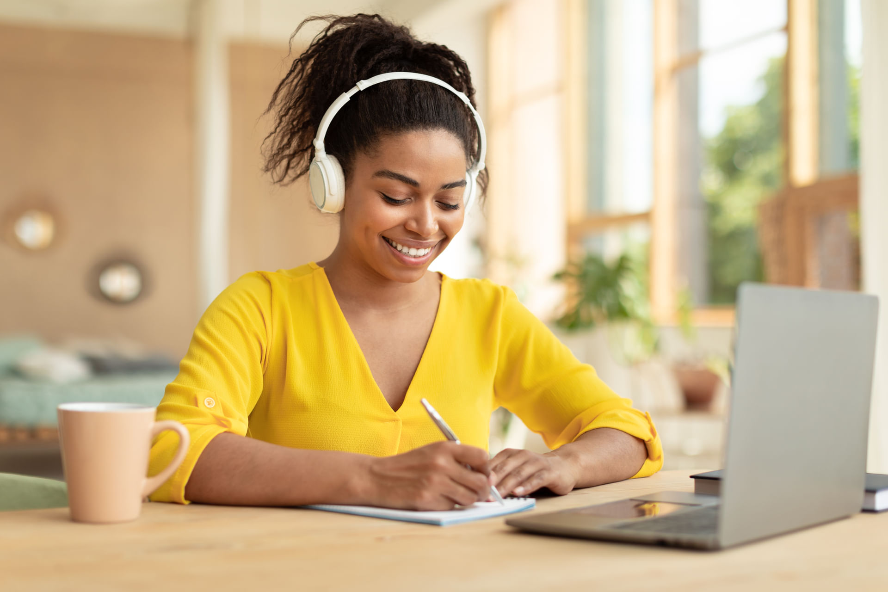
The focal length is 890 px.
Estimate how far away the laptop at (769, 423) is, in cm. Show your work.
Endpoints: (507, 521), (838, 518)
Physical span: about 28.9 cm
Apparent span = sqrt((838 - 507)^2 + (521 - 518)^2) = 331 px
Distance = focal length * physical span / apparent span = 890 * 28.9 / 331 = 77.7 cm
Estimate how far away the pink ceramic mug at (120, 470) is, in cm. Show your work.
Endpoints: (60, 443), (189, 443)
Physical span: about 12.6 cm
Apparent span = 189 - 60 = 129 px
Distance = focal length * physical span / apparent span = 890 * 12.6 / 129 = 86.9 cm
